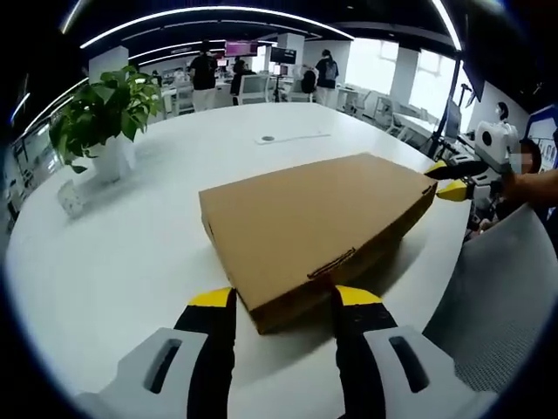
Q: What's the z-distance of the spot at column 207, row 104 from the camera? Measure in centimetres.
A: The spot at column 207, row 104 is at a depth of 228.5 cm.
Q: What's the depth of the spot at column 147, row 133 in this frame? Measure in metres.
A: The spot at column 147, row 133 sits 0.611 m from the camera.
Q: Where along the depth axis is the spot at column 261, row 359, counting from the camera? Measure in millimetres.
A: The z-distance from the camera to the spot at column 261, row 359 is 147 mm.
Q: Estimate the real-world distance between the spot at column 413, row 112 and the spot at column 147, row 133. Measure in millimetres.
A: Measured in 3D, the distance from the spot at column 413, row 112 to the spot at column 147, row 133 is 5220 mm.
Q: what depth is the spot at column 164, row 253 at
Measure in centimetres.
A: The distance between the lens and the spot at column 164, row 253 is 22.7 cm.
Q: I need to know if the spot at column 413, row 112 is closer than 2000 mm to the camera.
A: No
